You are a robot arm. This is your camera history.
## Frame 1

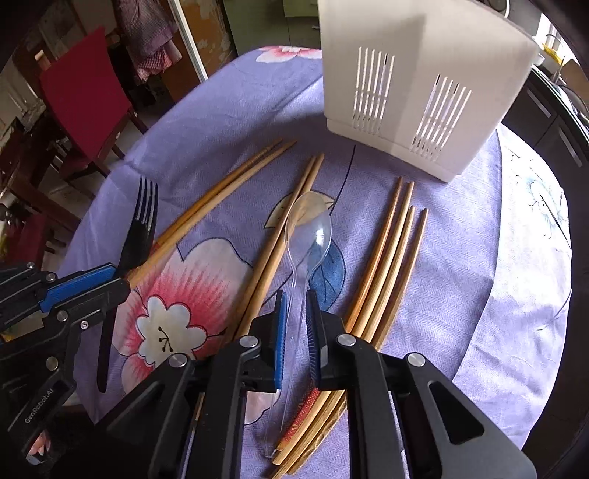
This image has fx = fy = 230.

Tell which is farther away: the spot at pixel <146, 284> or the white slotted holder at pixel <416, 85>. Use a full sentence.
Comparing how far the spot at pixel <146, 284> and the white slotted holder at pixel <416, 85> are from the camera, the farther is the spot at pixel <146, 284>.
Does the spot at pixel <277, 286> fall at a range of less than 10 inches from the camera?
yes
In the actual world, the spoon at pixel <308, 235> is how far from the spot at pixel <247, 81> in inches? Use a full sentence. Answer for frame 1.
The actual distance between the spoon at pixel <308, 235> and the spot at pixel <247, 81> is close to 9.8 inches.
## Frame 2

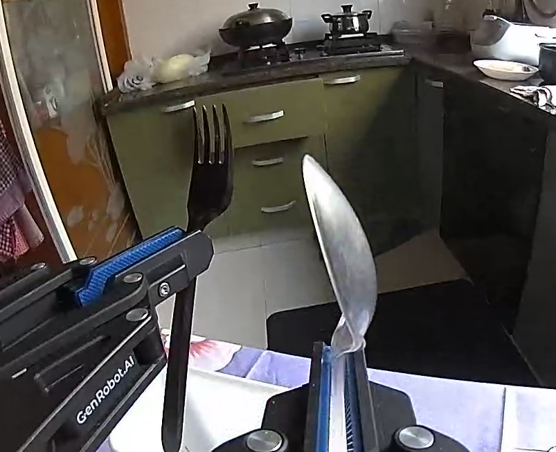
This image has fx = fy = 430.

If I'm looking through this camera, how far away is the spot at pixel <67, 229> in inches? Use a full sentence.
The spot at pixel <67, 229> lies at roughly 50.5 inches from the camera.
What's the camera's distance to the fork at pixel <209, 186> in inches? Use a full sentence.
The distance between the lens and the fork at pixel <209, 186> is 7.7 inches.
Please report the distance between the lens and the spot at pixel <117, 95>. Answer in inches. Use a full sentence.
The distance from the camera to the spot at pixel <117, 95> comes out to 67.1 inches.
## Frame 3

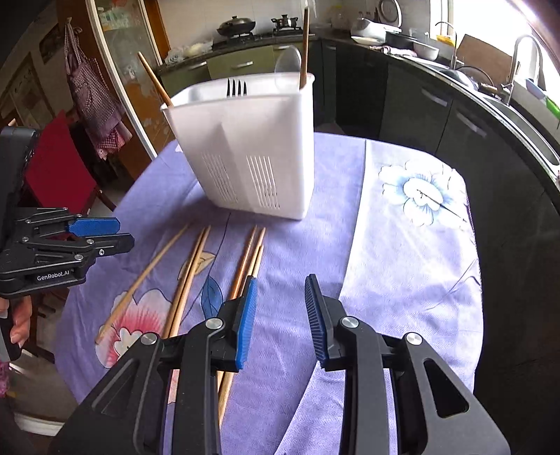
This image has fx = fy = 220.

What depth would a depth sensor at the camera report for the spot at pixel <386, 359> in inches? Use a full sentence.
The photo places the spot at pixel <386, 359> at a depth of 2.5 inches.
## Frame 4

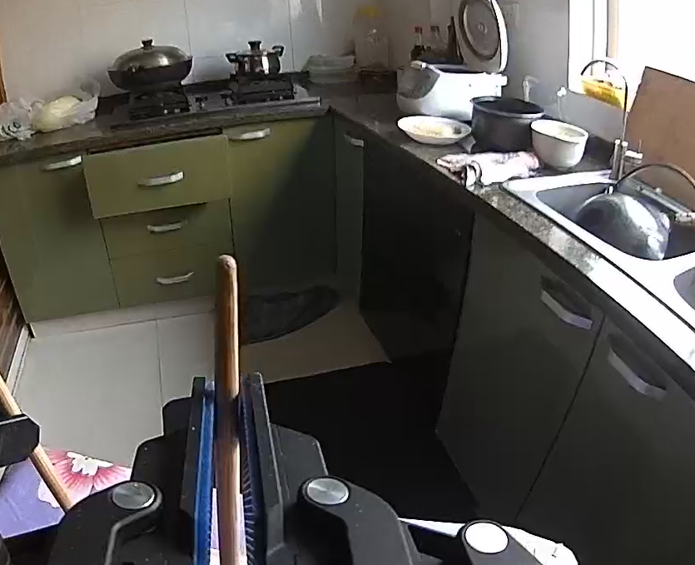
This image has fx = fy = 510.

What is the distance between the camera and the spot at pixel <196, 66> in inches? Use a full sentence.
The distance between the lens and the spot at pixel <196, 66> is 78.6 inches.
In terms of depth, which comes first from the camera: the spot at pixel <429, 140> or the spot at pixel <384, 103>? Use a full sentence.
In this photo, of the spot at pixel <429, 140> and the spot at pixel <384, 103>, the one closer to the camera is the spot at pixel <429, 140>.
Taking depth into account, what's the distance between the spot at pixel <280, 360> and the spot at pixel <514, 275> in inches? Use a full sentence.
The real-world distance between the spot at pixel <280, 360> and the spot at pixel <514, 275> is approximately 41.1 inches.
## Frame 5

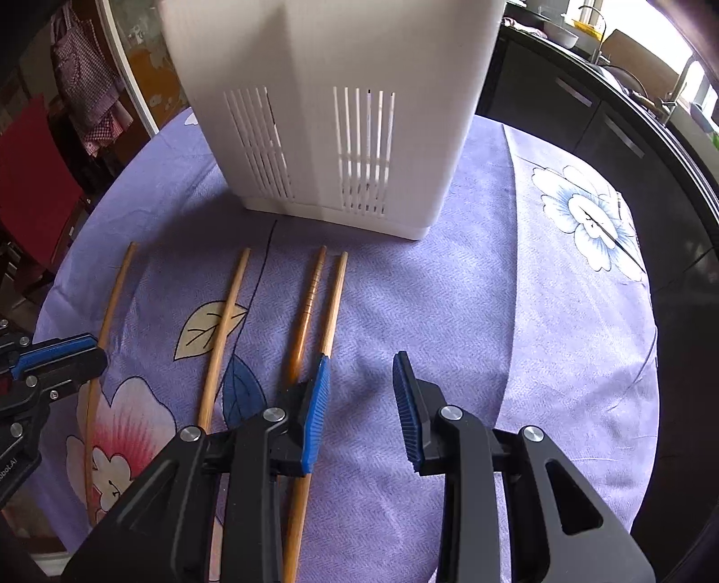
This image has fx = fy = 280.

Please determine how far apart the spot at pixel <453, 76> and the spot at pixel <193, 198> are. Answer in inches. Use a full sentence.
Going straight from the spot at pixel <453, 76> to the spot at pixel <193, 198> covers 8.2 inches.
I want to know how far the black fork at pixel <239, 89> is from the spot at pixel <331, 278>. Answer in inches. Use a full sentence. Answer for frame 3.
The distance of the black fork at pixel <239, 89> from the spot at pixel <331, 278> is about 8.7 inches.
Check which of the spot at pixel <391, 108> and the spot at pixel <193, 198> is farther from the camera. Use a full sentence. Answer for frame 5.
Of the spot at pixel <391, 108> and the spot at pixel <193, 198>, the camera is farther from the spot at pixel <193, 198>.
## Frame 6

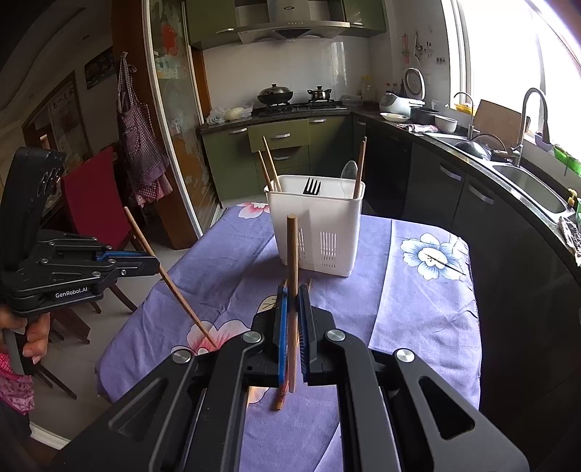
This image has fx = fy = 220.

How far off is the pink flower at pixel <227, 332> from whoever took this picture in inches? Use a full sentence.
The distance from the camera to the pink flower at pixel <227, 332> is 12.7 inches.
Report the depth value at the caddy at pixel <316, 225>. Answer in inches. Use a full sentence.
The distance between the lens and the caddy at pixel <316, 225> is 13.1 inches.
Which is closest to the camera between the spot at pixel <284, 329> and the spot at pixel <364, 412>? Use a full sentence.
Comparing the spot at pixel <284, 329> with the spot at pixel <364, 412>, the nearer to the camera is the spot at pixel <364, 412>.
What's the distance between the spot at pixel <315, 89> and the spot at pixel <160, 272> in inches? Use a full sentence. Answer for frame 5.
The direct distance between the spot at pixel <315, 89> and the spot at pixel <160, 272> works out to 6.3 inches.
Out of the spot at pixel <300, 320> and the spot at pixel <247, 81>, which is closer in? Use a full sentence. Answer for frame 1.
Of the spot at pixel <300, 320> and the spot at pixel <247, 81>, nearest the camera position is the spot at pixel <300, 320>.
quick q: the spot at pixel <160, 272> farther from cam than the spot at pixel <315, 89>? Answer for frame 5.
yes
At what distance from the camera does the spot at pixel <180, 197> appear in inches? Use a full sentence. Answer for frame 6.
Relative to the camera, the spot at pixel <180, 197> sits at a depth of 53.1 inches.
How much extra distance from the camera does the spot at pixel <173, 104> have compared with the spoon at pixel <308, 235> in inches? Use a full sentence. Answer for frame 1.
The camera's distance to the spot at pixel <173, 104> is greater than its distance to the spoon at pixel <308, 235> by 50.9 inches.
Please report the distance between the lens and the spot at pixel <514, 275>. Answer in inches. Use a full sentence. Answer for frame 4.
The depth of the spot at pixel <514, 275> is 37.9 inches.
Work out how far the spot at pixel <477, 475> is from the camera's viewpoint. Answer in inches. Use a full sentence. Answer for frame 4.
The estimated depth of the spot at pixel <477, 475> from the camera is 48.0 inches.
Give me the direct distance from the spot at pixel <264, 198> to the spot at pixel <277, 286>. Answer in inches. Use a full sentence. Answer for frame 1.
The spot at pixel <277, 286> lies at a distance from the spot at pixel <264, 198> of about 2.8 inches.
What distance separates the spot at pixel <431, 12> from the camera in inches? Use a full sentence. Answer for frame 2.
The spot at pixel <431, 12> lies at roughly 78.1 inches from the camera.
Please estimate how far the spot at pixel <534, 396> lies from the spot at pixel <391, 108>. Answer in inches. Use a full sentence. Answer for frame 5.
The spot at pixel <391, 108> lies at a distance from the spot at pixel <534, 396> of about 6.3 inches.
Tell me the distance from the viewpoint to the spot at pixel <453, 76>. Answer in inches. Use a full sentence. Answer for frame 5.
The depth of the spot at pixel <453, 76> is 2.7 inches.
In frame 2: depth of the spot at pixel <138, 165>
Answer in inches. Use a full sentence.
From the look of it, the spot at pixel <138, 165> is 68.4 inches from the camera.
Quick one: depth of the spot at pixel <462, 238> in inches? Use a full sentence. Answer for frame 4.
The estimated depth of the spot at pixel <462, 238> from the camera is 44.7 inches.
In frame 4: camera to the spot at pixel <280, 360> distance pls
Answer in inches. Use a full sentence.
Seen from the camera, the spot at pixel <280, 360> lies at a depth of 70.6 inches.
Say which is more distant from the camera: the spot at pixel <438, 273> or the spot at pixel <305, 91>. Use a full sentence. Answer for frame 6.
Depth comparison of the spot at pixel <438, 273> and the spot at pixel <305, 91>: the farther is the spot at pixel <305, 91>.
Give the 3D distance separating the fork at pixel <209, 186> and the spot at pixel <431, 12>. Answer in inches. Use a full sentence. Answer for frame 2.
The 3D distance between the fork at pixel <209, 186> and the spot at pixel <431, 12> comes to 89.6 inches.
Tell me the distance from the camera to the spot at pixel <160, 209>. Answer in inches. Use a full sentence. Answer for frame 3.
From the look of it, the spot at pixel <160, 209> is 12.3 inches from the camera.
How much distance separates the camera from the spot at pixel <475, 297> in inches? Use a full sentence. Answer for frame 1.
Seen from the camera, the spot at pixel <475, 297> lies at a depth of 5.1 inches.
